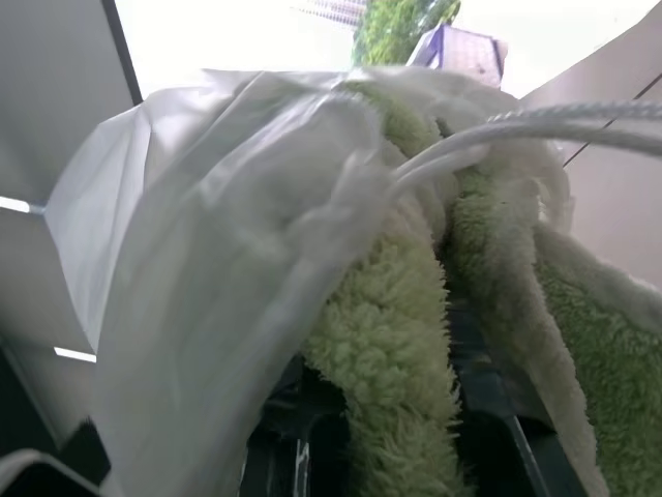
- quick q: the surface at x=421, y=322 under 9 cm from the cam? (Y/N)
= Y.
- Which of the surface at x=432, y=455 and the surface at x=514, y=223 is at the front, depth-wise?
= surface at x=432, y=455
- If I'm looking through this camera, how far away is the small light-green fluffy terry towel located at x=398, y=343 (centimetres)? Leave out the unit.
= 5.8
